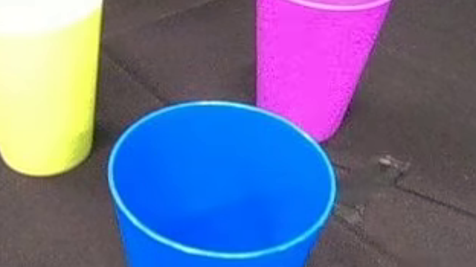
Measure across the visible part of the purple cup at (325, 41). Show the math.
True span ~ 5.5 cm
Opposite edges: (258, 14), (367, 59)
Span in pixels = sqrt((367 - 258)**2 + (59 - 14)**2) = 118 px
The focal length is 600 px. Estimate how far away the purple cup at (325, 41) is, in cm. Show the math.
Distance = focal length * true span / span in pixels = 600 * 5.5 / 118 = 28.0 cm
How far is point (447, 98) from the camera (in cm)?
34.5
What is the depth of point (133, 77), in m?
0.348
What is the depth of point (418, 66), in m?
0.370
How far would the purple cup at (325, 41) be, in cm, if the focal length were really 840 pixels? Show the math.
Distance = focal length * true span / span in pixels = 840 * 5.5 / 118 = 39.2 cm
